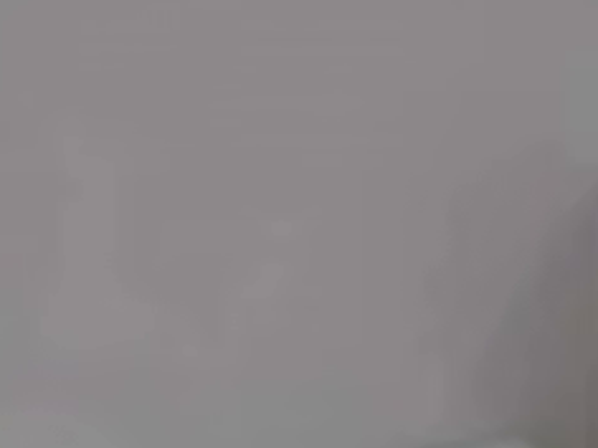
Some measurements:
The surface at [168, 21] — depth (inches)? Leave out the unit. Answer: 25.4
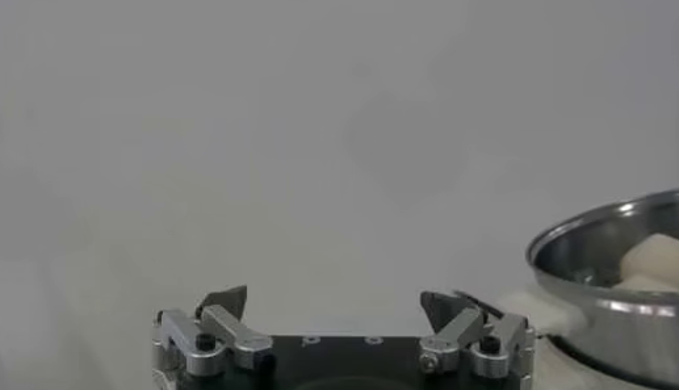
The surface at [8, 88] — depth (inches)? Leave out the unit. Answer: 26.7
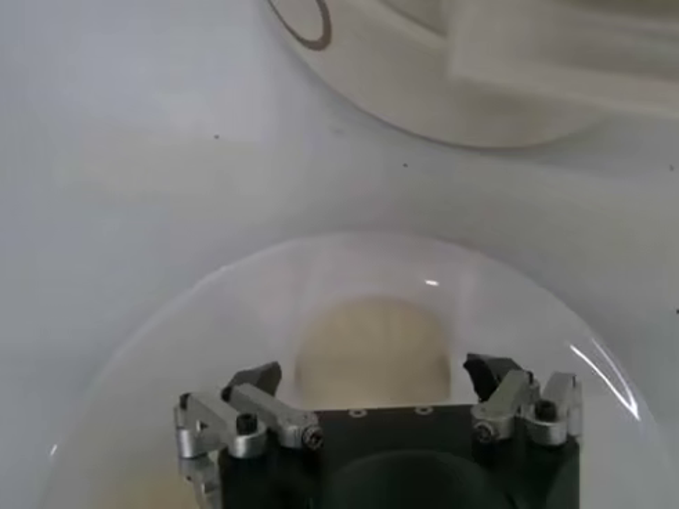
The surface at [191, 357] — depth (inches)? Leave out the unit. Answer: 8.9
